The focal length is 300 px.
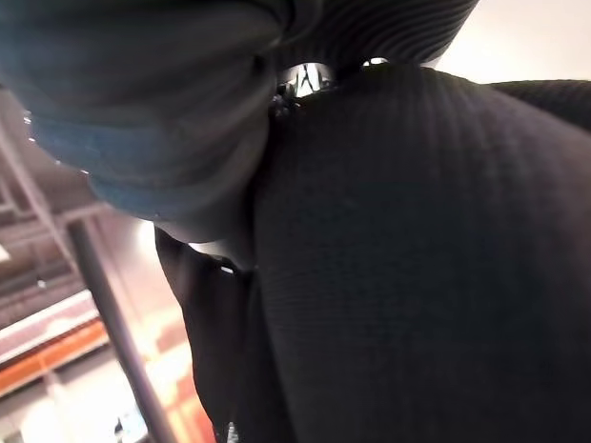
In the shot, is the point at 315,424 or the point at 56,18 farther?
the point at 315,424

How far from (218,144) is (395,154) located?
0.035 m

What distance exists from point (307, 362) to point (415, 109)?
0.193 feet

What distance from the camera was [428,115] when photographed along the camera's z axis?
6.5 cm

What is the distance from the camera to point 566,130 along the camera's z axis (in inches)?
2.29

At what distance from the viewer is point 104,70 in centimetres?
4.2

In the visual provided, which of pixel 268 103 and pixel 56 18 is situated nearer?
pixel 56 18

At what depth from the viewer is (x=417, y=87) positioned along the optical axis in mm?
69

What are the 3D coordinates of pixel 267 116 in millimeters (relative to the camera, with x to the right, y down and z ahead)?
(-6, -22, 64)

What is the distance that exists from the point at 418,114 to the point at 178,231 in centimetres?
5.9

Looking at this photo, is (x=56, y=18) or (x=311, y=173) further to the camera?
(x=311, y=173)

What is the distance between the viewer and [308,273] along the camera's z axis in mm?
66

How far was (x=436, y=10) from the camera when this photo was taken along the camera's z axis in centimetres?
6.8

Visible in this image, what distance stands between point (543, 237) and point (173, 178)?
0.218ft

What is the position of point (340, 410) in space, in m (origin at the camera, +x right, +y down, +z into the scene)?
(0.009, 0.038, 0.059)

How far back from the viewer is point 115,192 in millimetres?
64

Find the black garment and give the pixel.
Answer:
[422,281]

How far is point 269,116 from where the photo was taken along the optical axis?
71 millimetres
